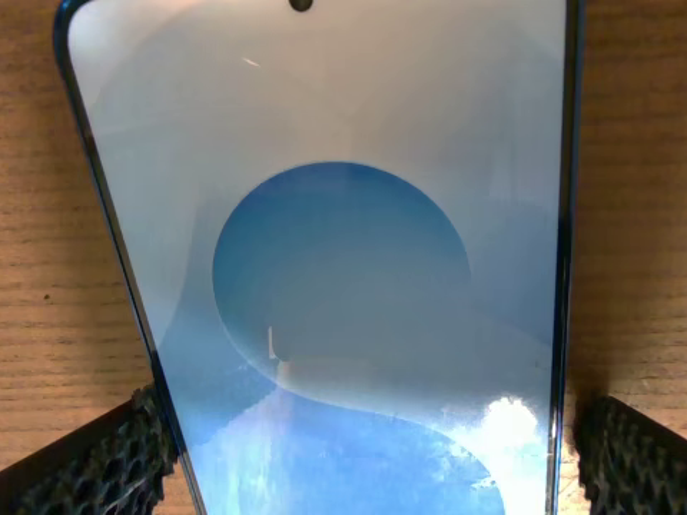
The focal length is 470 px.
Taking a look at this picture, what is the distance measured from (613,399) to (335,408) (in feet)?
0.175

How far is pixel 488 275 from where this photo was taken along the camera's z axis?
8.0cm

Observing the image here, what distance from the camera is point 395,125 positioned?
2.86 inches

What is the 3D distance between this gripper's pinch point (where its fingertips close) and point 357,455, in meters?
0.008

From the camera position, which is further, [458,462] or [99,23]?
[458,462]

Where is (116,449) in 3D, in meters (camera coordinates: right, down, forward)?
(-0.038, 0.032, 0.081)

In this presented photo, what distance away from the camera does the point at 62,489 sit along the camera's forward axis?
68 mm

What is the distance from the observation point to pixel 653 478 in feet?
0.225

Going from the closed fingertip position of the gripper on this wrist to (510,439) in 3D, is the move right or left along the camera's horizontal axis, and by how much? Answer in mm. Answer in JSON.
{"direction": "right", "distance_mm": 27}

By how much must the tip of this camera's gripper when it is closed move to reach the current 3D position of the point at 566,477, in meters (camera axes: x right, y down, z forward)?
(0.042, 0.014, 0.002)

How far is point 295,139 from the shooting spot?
75mm

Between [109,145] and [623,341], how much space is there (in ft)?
0.325

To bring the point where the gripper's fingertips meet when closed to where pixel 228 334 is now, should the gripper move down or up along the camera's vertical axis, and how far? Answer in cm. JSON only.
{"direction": "up", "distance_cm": 1.9}

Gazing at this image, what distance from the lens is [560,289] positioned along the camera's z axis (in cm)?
8.1

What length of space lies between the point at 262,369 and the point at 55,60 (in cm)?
6.4

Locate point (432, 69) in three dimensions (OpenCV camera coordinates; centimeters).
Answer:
(1.4, -2.8, 6.9)

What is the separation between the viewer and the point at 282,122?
2.93 inches

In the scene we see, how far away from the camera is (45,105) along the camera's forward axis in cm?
8.2

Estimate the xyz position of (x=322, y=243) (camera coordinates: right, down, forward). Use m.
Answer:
(-0.003, -0.002, 0.081)

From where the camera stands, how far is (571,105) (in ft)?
0.233

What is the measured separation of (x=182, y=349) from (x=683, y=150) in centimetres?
9.6

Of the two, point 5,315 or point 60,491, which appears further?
point 5,315

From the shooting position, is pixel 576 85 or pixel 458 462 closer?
pixel 576 85

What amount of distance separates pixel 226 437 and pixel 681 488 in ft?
0.264

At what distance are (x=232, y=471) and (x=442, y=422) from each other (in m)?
0.046
